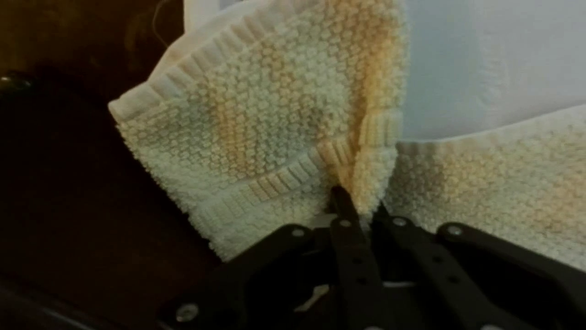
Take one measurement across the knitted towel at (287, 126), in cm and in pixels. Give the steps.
True span ≈ 13.1 cm
Edges: (174, 200), (407, 49)
Apparent span = √((407 - 174)² + (200 - 49)²) = 278 px
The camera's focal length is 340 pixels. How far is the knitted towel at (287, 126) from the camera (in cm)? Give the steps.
Distance from the camera = focal length · true span / apparent span = 340 · 13.1 / 278 = 16.0 cm
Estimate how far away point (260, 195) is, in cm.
17.2
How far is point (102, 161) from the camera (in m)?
0.175
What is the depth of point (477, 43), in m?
0.154
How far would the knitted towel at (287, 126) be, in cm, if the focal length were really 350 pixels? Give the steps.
Distance from the camera = focal length · true span / apparent span = 350 · 13.1 / 278 = 16.5 cm
